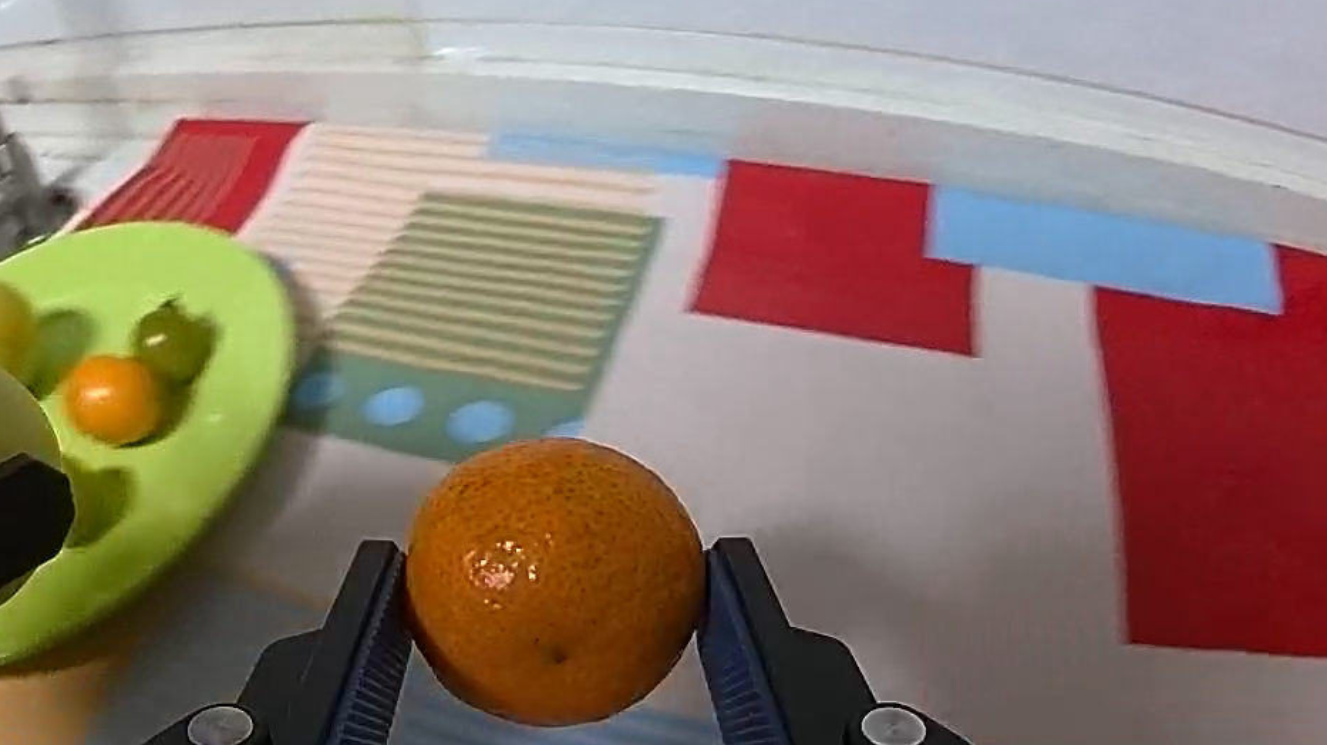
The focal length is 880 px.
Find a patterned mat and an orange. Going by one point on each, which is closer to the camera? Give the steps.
Patterned mat: pixel (1296, 472), depth ≈ 21.5 cm
Orange: pixel (556, 579), depth ≈ 10.1 cm
Depths: 10.1 < 21.5
Closer to the camera: orange
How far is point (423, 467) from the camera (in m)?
0.268
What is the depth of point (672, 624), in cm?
10.5
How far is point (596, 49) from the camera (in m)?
0.366
